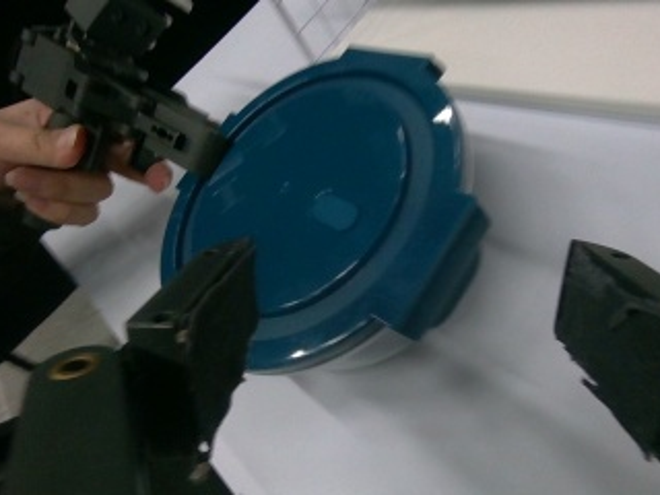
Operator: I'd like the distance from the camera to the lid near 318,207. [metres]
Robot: 0.183m
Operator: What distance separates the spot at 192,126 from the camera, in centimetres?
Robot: 22.2cm
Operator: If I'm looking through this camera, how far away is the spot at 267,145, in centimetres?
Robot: 21.7cm
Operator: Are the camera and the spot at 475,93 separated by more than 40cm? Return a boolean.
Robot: false
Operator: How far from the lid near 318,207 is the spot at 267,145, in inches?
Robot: 2.1in
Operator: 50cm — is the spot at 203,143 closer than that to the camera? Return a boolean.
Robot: true
